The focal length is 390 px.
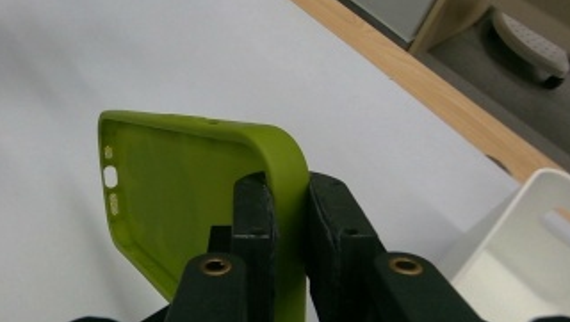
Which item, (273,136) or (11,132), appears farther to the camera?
(11,132)

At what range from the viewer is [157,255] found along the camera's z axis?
0.606 feet

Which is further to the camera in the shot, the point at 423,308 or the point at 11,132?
the point at 11,132

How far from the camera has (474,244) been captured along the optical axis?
0.803 ft

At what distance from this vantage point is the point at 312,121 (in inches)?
15.42

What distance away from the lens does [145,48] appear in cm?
40.3

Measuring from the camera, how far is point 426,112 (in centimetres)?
44.0

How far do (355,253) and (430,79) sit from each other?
490mm

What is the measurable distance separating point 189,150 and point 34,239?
0.633ft

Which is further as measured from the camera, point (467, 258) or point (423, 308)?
point (467, 258)

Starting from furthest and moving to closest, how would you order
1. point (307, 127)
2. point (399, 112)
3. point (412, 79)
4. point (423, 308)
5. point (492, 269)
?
1. point (412, 79)
2. point (399, 112)
3. point (307, 127)
4. point (492, 269)
5. point (423, 308)

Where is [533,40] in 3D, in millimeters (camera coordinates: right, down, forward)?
(1042, -508, 1745)

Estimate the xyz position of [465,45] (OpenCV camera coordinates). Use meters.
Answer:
(0.801, -0.514, 1.821)

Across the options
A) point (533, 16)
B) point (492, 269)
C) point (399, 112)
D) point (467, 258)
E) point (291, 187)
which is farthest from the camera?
point (533, 16)

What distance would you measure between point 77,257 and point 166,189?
142 millimetres

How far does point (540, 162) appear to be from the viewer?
0.463 m

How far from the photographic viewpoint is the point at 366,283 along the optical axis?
0.234 feet

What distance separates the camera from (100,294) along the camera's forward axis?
0.244 metres

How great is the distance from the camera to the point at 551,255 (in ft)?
1.007

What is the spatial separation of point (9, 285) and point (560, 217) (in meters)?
0.466

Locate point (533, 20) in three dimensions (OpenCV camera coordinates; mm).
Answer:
(768, -436, 1290)

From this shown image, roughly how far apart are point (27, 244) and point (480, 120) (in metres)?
0.487

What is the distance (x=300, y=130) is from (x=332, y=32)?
180 mm
